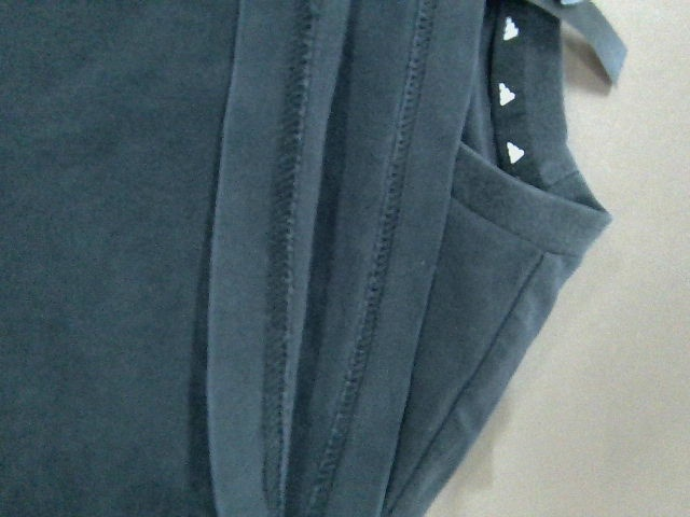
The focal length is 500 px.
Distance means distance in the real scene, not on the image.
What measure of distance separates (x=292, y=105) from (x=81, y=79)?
57mm

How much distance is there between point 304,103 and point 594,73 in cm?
10.0

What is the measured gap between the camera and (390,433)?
0.489 ft

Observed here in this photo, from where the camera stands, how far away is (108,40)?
0.135 metres

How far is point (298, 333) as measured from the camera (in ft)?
0.473

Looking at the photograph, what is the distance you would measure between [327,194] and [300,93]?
30 mm

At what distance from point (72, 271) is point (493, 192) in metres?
0.121

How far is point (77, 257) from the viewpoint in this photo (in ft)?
0.446

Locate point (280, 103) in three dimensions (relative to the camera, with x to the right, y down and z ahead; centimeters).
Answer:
(-1.9, -4.4, 14.2)

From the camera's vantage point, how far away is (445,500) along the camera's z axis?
16.2 cm

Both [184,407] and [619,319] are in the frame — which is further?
[619,319]

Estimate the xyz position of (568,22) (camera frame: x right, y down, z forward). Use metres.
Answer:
(0.068, -0.071, 0.151)

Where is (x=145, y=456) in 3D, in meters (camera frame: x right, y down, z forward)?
(-0.056, 0.056, 0.140)

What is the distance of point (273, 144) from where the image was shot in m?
0.142

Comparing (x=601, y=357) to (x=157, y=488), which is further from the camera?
(x=601, y=357)

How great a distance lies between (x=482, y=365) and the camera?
0.496 ft

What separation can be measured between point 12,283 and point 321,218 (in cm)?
8.5

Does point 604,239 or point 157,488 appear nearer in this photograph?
point 157,488

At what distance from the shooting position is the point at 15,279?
0.133 m

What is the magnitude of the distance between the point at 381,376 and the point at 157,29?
4.61 inches

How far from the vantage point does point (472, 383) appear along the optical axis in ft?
0.497
